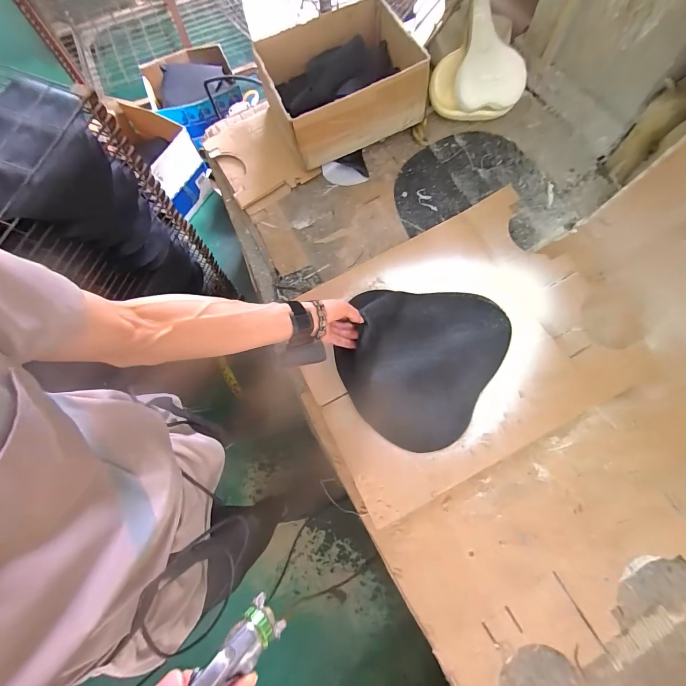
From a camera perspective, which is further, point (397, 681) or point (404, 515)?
point (397, 681)

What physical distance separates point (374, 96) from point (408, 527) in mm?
856

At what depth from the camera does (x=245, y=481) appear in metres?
1.365

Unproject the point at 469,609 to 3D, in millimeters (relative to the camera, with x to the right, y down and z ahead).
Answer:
(207, 439, 543)

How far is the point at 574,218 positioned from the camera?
2.449 feet

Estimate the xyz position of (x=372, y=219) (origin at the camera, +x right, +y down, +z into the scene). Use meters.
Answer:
(0.069, -0.290, 0.777)

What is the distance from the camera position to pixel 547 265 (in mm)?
703

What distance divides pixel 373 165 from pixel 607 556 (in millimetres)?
933

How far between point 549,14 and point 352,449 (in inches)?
42.95

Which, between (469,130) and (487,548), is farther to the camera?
(469,130)

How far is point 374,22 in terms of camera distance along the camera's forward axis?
783mm

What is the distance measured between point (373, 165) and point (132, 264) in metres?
0.665

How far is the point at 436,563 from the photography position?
569mm

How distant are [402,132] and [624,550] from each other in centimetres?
98.0

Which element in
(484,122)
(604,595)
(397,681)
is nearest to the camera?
(604,595)

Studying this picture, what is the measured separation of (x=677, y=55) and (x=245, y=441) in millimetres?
1583

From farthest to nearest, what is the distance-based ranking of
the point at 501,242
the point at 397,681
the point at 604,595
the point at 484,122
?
the point at 397,681, the point at 484,122, the point at 501,242, the point at 604,595

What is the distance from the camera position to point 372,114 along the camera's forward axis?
71.9cm

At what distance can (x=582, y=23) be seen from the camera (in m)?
0.721

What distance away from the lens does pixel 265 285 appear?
0.787m

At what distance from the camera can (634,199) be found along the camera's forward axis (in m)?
0.649

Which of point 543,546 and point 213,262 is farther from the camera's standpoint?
point 213,262

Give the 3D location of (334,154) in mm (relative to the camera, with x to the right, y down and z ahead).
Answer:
(-21, -446, 781)
